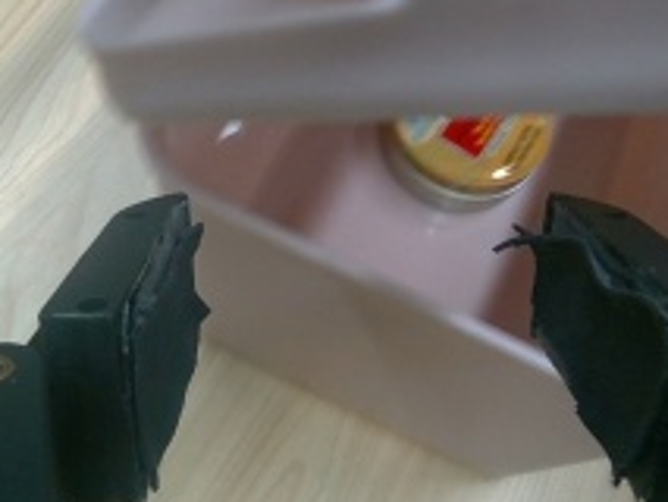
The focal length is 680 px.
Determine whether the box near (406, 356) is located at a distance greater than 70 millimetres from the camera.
Yes.
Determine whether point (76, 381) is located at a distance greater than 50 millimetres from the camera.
Yes.
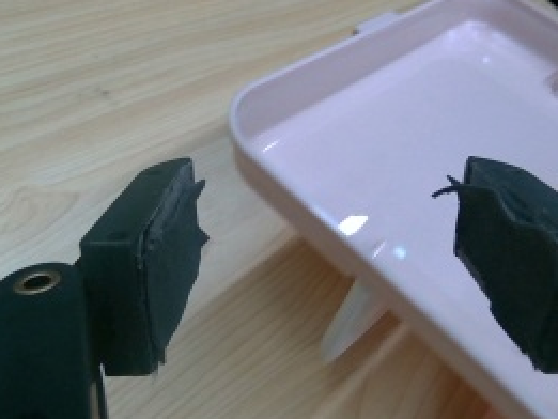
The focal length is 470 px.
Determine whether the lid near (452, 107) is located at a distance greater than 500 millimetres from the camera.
No.
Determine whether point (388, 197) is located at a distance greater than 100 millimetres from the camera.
Yes.
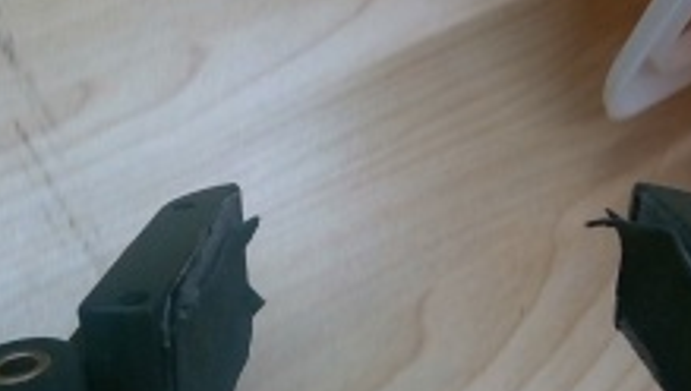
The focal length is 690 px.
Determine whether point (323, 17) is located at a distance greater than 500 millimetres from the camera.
No.
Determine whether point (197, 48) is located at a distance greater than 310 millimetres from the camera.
No.
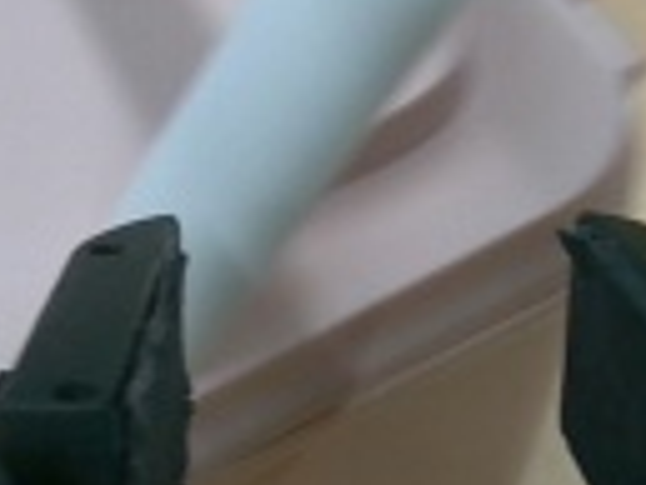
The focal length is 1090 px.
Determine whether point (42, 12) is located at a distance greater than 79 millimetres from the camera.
Yes.
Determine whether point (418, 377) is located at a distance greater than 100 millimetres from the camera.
Yes.
